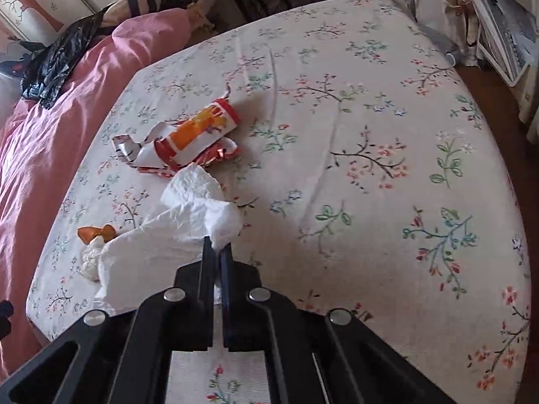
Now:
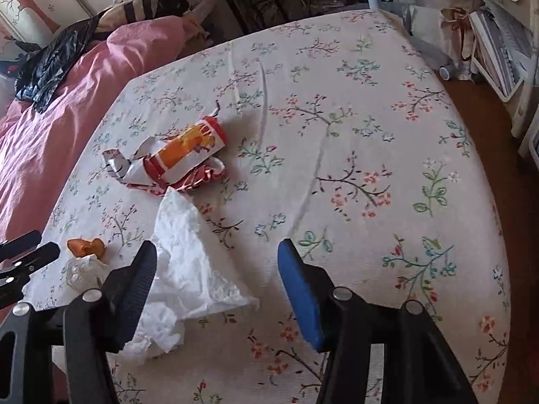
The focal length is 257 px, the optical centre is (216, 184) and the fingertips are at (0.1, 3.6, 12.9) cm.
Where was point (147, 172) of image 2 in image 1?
[158, 154]
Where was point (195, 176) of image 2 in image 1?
[207, 156]
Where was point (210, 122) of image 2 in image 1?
[221, 103]
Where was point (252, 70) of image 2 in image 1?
[260, 54]
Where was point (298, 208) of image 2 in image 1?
[313, 183]
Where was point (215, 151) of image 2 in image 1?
[227, 131]
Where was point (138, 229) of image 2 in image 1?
[151, 214]
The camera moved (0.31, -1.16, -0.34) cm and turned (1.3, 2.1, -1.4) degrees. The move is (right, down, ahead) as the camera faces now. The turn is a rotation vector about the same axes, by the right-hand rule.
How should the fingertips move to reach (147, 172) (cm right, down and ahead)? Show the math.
Same point in image 1: (158, 154)
Lens distortion: small
Corrected for the turn = (158, 154) rotated by (-1.3, -2.1, 1.4) degrees = (149, 158)
Parallax in y = 158 - 172 = -14 px
Pixels from centre = 158 - 184 = -26 px
Depth = (focal length · move down - pixels from centre · move ahead) / parallax = (257 · (-1.16) - (-26) · (-0.34)) / (-14) = (-298.12 - 8.84) / (-14) = -306.96 / (-14) = 21.9 cm
Right of the camera ≈ -6.1 cm
Down from the camera ≈ -1.0 cm
From the fingertips = (right, down, depth) - fingertips = (-6.1, -1.0, 21.9) - (0.1, 3.6, 12.9) = (-6.2, -4.6, 9.0) cm
Would the fingertips close on that exact spot? no
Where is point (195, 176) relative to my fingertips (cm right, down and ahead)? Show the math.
Same point in image 1: (207, 156)
Lens distortion: small
Corrected for the turn = (207, 156) rotated by (-1.3, -2.1, 1.4) degrees = (198, 162)
Parallax in y = 162 - 176 = -14 px
Pixels from centre = 162 - 184 = -22 px
Depth = (focal length · move down - pixels from centre · move ahead) / parallax = (257 · (-1.16) - (-22) · (-0.34)) / (-14) = (-298.12 - 7.48) / (-14) = -305.6 / (-14) = 21.8 cm
Right of the camera = (x - centre x) · depth / focal length = (195 - 216) · 21.8 / 257 = -1.8 cm
Down from the camera = (y - centre y) · depth / focal length = (176 - 184) · 21.8 / 257 = -0.7 cm
From the fingertips = (right, down, depth) - fingertips = (-1.8, -0.7, 21.8) - (0.1, 3.6, 12.9) = (-1.9, -4.3, 8.9) cm
Would the fingertips close on that exact spot? no
